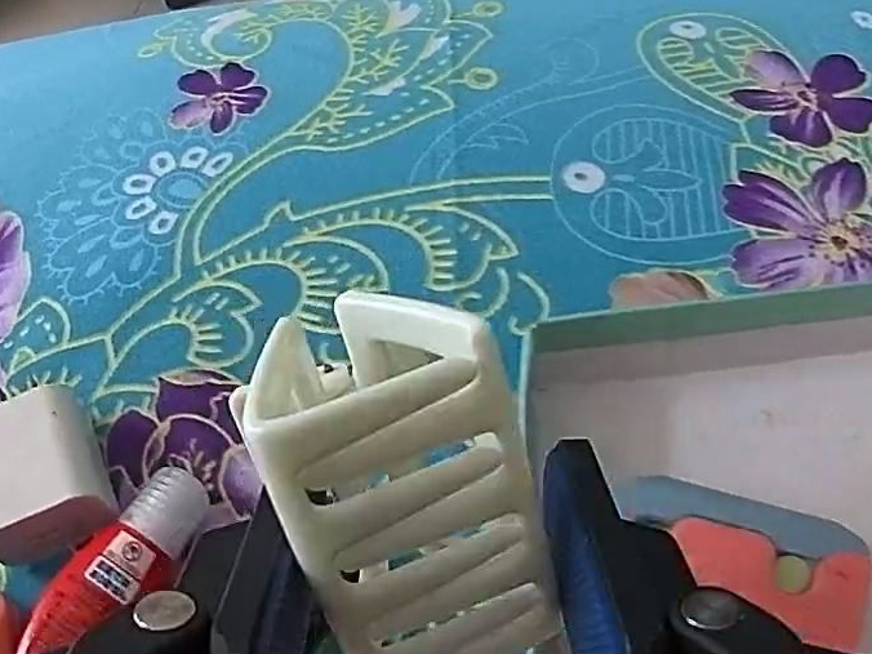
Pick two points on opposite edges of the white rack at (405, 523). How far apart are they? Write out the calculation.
Actual span ≈ 3.1 cm
Opposite edges: (286, 537), (523, 435)
Apparent span = √((523 - 286)² + (537 - 435)²) = 258 px
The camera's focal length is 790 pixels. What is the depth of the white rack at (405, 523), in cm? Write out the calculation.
Depth = focal length × actual span / apparent span = 790 × 3.1 / 258 = 9.5 cm
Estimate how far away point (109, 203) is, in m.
0.297
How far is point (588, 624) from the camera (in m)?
0.081
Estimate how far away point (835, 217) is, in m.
0.256
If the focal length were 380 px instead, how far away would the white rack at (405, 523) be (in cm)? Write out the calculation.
Depth = focal length × actual span / apparent span = 380 × 3.1 / 258 = 4.6 cm
